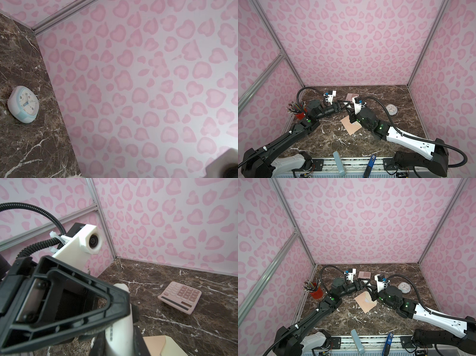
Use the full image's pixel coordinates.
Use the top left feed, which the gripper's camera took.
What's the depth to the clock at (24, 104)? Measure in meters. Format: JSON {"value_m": 0.447}
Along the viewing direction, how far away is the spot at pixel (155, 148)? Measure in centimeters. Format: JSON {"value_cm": 71.5}
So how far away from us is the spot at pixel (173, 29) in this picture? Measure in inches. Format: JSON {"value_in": 28.2}
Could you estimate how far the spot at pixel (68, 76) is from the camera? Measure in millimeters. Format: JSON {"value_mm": 769}
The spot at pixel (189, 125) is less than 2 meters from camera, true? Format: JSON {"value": true}
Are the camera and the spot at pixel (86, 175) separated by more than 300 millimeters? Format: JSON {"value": true}
